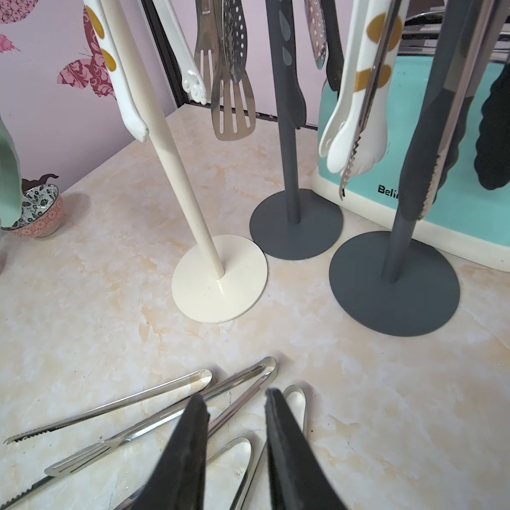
sideways move to the cream rack at column 225, row 287: Left: 16 mm.
end effector to the cream rack at column 225, row 287 axial: 263 mm.
